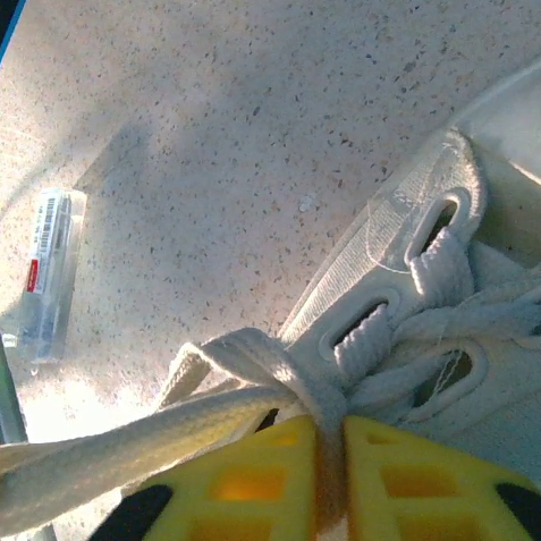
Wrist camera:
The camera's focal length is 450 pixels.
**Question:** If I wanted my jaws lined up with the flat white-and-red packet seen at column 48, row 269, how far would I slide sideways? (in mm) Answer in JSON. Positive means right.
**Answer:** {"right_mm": -196}

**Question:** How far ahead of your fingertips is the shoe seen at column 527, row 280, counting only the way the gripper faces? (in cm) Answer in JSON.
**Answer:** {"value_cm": 1.4}

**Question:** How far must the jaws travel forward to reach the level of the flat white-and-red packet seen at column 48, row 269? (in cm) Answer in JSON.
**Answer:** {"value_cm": 20.9}

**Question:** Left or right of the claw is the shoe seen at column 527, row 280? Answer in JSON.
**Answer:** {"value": "right"}

